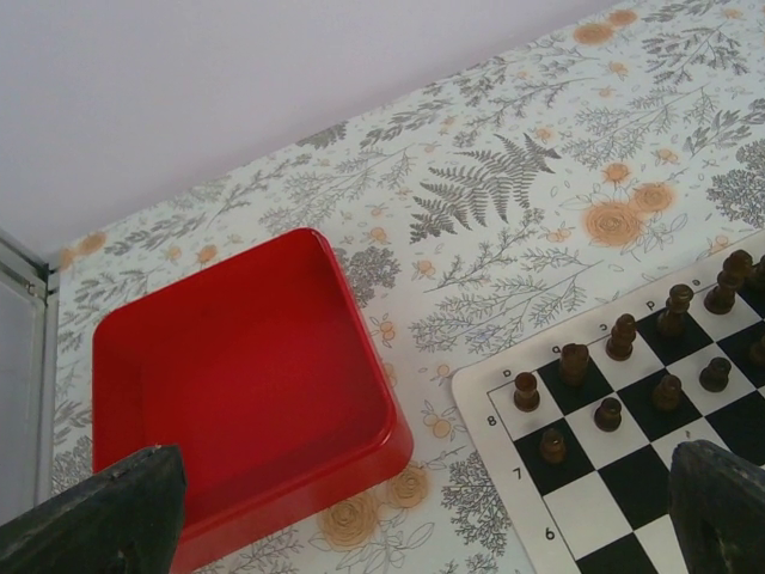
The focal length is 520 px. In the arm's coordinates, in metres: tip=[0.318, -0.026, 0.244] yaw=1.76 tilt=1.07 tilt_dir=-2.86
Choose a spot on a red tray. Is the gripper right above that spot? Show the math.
Red tray: pixel (238, 376)
Spot straight below the gripper: below the image
Error right in the image ≈ -0.186 m
Error up in the image ≈ 0.148 m
Image right, in the arm's axes = (cos(yaw), sin(yaw)) = (cos(1.76), sin(1.76)) = (-0.188, 0.982)
Image up, in the arm's axes = (-sin(yaw), cos(yaw)) = (-0.982, -0.188)
Move = error right × image right + error up × image up = -0.186 × (-0.188, 0.982) + 0.148 × (-0.982, -0.188) = (-0.110, -0.210) m
Target = tip + move = (0.318, -0.026) + (-0.110, -0.210) = (0.208, -0.236) m
Length of the move = √((-0.110)² + (-0.210)²) = 0.237 m
Lined up (within 0.02 m)? 0.237 ≥ 0.02, so no
